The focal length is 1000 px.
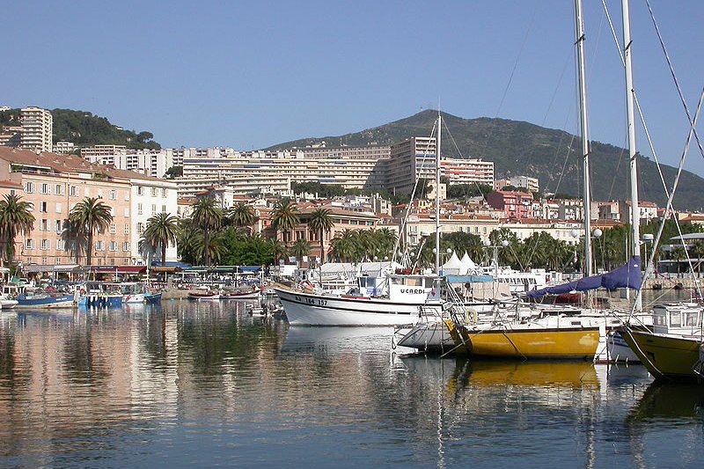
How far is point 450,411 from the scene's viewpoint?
93.0 feet

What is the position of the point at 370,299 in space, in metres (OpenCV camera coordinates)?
(1.04, 3.76, 57.59)

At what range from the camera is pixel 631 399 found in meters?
29.8

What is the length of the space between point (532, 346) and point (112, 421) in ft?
56.4

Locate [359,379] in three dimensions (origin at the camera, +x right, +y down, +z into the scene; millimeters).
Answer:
(264, 5120, 35188)

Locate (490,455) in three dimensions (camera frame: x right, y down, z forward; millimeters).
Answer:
(3130, 4988, 22531)

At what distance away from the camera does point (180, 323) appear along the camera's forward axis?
225 feet

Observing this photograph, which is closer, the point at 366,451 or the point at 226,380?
the point at 366,451

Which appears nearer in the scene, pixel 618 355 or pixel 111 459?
pixel 111 459

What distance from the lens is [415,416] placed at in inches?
1086

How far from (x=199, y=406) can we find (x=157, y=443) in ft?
17.9

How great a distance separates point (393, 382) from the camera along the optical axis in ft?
113

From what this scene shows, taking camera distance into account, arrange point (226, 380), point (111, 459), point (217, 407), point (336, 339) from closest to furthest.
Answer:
1. point (111, 459)
2. point (217, 407)
3. point (226, 380)
4. point (336, 339)

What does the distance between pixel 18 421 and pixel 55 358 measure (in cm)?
1729

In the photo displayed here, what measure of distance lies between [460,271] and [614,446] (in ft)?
137

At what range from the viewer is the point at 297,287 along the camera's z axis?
70688mm

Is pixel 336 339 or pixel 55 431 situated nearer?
pixel 55 431

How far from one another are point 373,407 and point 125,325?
40.9 m

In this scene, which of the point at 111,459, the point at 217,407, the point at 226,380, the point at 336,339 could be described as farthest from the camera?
the point at 336,339

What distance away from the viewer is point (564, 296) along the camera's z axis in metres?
60.1

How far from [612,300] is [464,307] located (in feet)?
61.8

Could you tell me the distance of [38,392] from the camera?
32.1 m

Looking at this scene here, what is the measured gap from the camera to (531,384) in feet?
108
